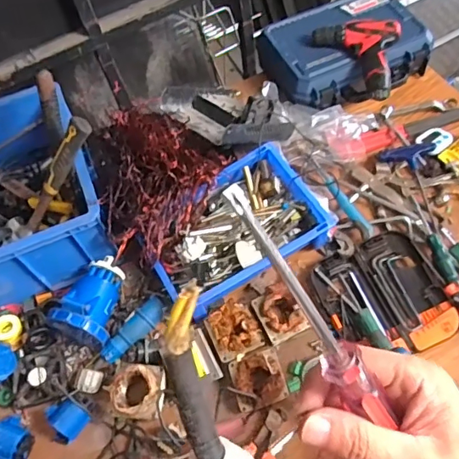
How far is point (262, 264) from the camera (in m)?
0.859
